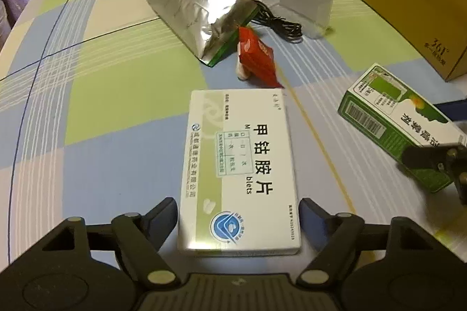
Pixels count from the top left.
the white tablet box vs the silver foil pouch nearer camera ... white tablet box
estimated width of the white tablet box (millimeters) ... 66
